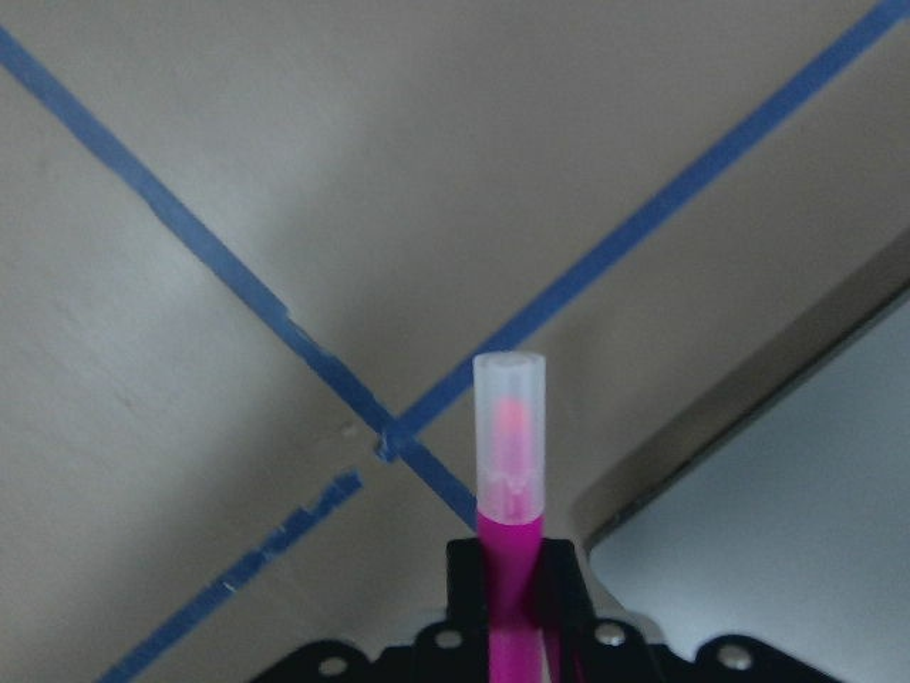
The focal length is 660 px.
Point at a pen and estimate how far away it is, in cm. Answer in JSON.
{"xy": [509, 380], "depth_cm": 14.4}
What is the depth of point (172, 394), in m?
0.25
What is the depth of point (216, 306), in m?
0.24
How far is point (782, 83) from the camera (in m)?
0.23
